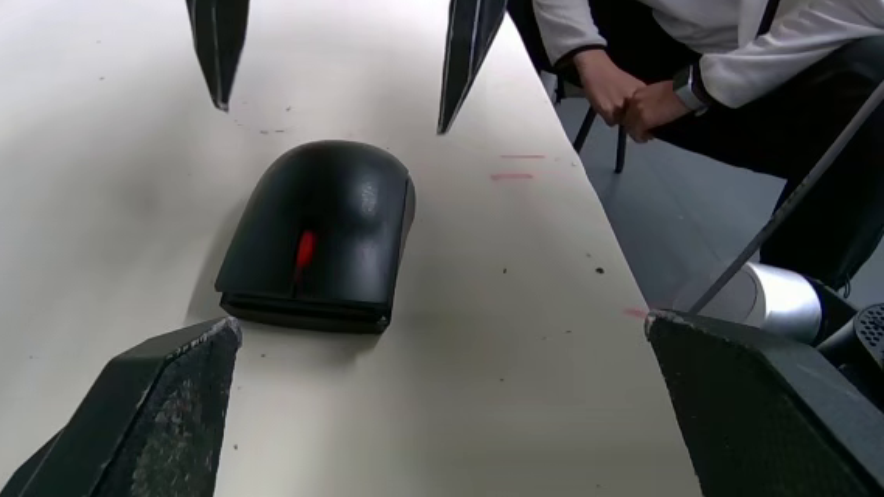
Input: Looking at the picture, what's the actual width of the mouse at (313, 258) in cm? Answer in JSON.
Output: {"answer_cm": 6.0}
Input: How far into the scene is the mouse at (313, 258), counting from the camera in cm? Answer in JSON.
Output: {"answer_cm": 20.3}
